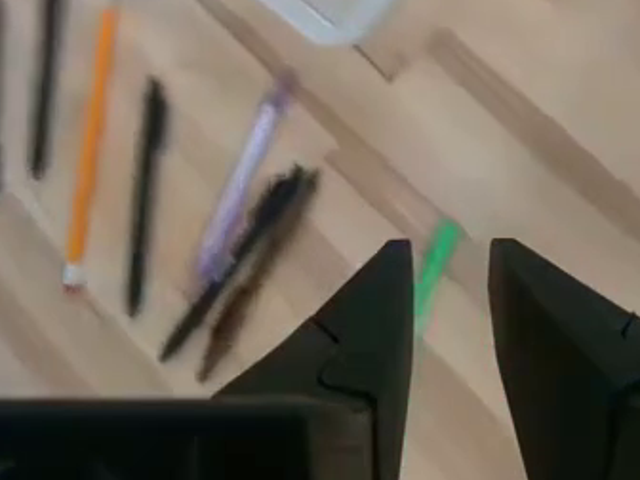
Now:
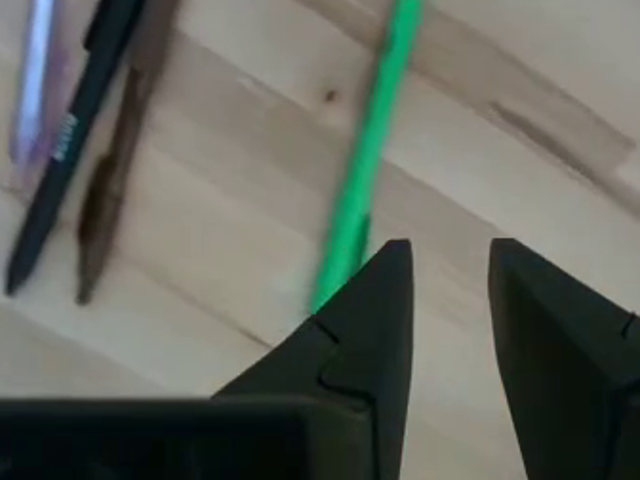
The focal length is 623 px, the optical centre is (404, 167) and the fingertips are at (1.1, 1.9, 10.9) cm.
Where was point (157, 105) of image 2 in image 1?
[280, 263]
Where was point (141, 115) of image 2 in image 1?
[270, 267]
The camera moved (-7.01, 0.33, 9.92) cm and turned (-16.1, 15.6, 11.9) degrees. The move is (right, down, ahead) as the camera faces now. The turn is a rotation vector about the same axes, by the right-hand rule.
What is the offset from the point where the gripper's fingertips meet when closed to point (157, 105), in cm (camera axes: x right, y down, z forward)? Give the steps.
In image 1: (280, 263)
Lens distortion: small
Corrected for the turn = (280, 263) rotated by (16.1, -15.6, -11.9) degrees = (98, 132)
Parallax in x = 98 - 157 = -59 px
Pixels from centre = 98 - 404 = -306 px
Depth = (focal length × move right - pixels from centre × move ahead) / parallax = (623 × (-7.01) - (-306) × 9.92) / (-59) = (-4367.23 - (-3035.52)) / (-59) = -1331.71 / (-59) = 22.6 cm
Right of the camera = (x - centre x) × depth / focal length = (157 - 404) × 22.6 / 623 = -9.0 cm
Down from the camera = (y - centre y) × depth / focal length = (105 - 167) × 22.6 / 623 = -2.2 cm
From the fingertips = (right, down, depth) - fingertips = (-9.0, -2.2, 22.6) - (1.1, 1.9, 10.9) = (-10.1, -4.1, 11.7) cm
If I closed now, would that point be between the fingertips? no
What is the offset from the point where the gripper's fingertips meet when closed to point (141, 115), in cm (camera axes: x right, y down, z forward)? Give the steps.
In image 1: (270, 267)
Lens distortion: small
Corrected for the turn = (270, 267) rotated by (16.1, -15.6, -11.9) degrees = (87, 139)
Parallax in x = 87 - 141 = -54 px
Pixels from centre = 87 - 404 = -317 px
Depth = (focal length × move right - pixels from centre × move ahead) / parallax = (623 × (-7.01) - (-317) × 9.92) / (-54) = (-4367.23 - (-3144.64)) / (-54) = -1222.59 / (-54) = 22.6 cm
Right of the camera = (x - centre x) × depth / focal length = (141 - 404) × 22.6 / 623 = -9.5 cm
Down from the camera = (y - centre y) × depth / focal length = (115 - 167) × 22.6 / 623 = -1.9 cm
From the fingertips = (right, down, depth) - fingertips = (-9.5, -1.9, 22.6) - (1.1, 1.9, 10.9) = (-10.6, -3.8, 11.7) cm
If I closed now, would that point be between the fingertips? no
